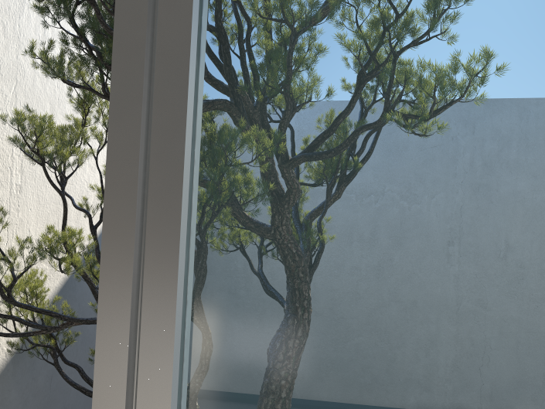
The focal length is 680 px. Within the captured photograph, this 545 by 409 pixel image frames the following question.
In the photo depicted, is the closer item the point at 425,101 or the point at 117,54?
the point at 425,101

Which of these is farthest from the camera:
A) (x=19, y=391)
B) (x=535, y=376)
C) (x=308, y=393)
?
(x=19, y=391)

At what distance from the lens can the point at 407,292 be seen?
0.31 m

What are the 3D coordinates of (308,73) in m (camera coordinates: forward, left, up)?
(0.34, -0.02, 0.06)

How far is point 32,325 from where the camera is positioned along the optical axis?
9.84 ft

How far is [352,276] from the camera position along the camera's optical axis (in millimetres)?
322

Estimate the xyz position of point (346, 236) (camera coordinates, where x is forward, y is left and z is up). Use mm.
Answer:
(325, -35, -15)

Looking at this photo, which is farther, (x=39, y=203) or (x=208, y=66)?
(x=39, y=203)

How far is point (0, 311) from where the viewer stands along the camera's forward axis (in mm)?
3842

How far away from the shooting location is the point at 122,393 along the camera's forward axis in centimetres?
33

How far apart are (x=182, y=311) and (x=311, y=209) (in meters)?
0.08

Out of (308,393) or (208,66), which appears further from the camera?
(208,66)

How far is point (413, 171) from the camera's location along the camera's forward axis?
12.6 inches

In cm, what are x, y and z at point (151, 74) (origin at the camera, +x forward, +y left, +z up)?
(35, 6, 6)

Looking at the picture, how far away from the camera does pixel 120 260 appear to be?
0.34 meters

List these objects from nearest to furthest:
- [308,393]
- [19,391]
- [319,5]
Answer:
[308,393] → [319,5] → [19,391]

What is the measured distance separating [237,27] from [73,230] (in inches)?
109

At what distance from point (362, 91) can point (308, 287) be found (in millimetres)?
97

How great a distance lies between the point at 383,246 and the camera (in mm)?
320

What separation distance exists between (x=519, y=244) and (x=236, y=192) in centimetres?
14

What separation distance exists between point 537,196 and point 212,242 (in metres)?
0.15

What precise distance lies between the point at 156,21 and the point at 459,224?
0.18m

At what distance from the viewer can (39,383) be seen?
4.20 meters
